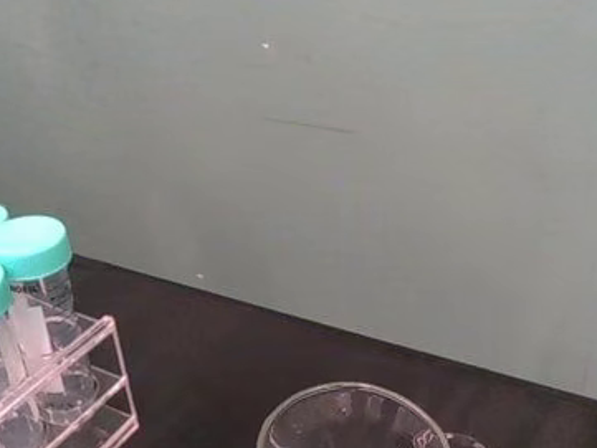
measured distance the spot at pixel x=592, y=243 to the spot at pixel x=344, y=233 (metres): 0.298
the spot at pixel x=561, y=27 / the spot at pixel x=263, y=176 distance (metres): 0.394
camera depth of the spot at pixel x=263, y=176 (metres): 0.855
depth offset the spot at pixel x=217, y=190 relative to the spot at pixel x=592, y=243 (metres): 0.195
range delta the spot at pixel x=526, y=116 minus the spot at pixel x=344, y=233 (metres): -0.176
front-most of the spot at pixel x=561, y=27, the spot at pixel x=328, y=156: spot at pixel x=561, y=27
